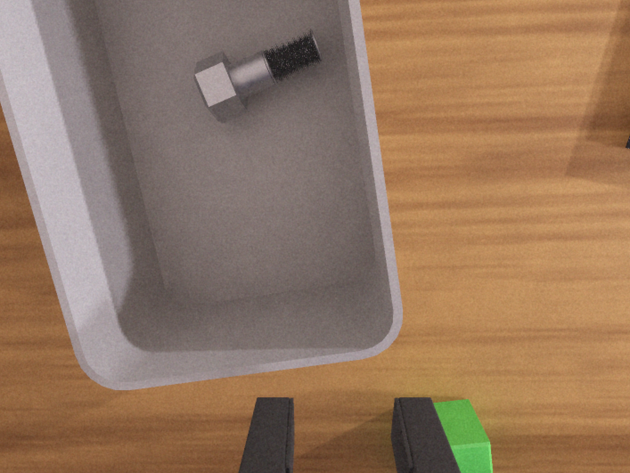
1. What's the camera depth reading for point (x=196, y=433)?
A) 17.5 centimetres
B) 26.5 centimetres
B
2. What distance is there between the cube seen at (x=466, y=437) and the bin seen at (x=197, y=196)?
A) 11.9 centimetres
B) 17.6 centimetres
B
3. Distance from camera: which is greater, point (x=43, y=237) or the cube seen at (x=466, y=437)?
A) the cube seen at (x=466, y=437)
B) point (x=43, y=237)
A
